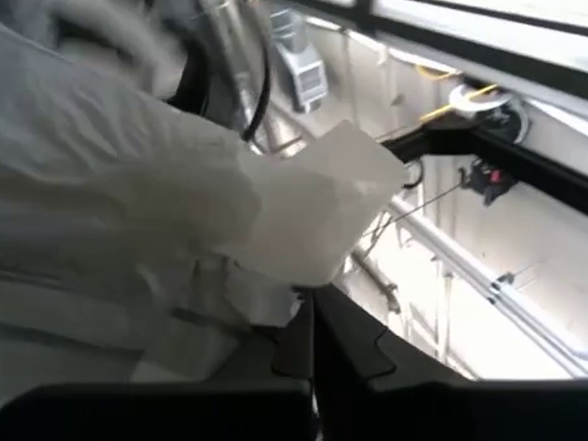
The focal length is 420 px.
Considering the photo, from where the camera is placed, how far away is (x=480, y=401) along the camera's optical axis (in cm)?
3.7

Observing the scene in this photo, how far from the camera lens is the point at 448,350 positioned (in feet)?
13.98

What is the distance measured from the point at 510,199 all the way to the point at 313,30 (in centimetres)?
255.6

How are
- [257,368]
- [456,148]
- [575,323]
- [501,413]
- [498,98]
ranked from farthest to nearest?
[575,323], [498,98], [456,148], [257,368], [501,413]

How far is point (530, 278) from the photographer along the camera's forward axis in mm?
2862

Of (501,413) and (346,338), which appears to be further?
(346,338)

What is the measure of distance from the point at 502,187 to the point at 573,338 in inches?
35.94

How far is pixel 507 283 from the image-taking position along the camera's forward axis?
271.9 cm

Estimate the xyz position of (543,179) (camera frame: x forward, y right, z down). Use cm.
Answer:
(53.1, 31.0, -5.1)

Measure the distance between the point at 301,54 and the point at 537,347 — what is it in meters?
3.24

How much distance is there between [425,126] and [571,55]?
2.081ft

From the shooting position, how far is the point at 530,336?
2511 millimetres

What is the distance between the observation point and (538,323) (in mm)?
2466

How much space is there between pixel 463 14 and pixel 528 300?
1971 mm

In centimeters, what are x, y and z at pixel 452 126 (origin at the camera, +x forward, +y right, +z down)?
(63.4, 23.6, -14.0)

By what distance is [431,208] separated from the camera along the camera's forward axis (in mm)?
3550

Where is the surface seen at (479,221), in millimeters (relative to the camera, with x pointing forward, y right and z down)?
(3125, 1358, 10)

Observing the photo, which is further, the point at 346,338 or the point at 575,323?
the point at 575,323

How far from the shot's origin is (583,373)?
7.283 ft

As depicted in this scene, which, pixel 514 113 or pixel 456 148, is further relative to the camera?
pixel 514 113

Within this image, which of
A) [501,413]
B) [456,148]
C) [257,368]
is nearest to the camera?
[501,413]

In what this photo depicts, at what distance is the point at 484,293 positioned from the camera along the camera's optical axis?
280.1 cm

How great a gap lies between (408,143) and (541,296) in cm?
269.7
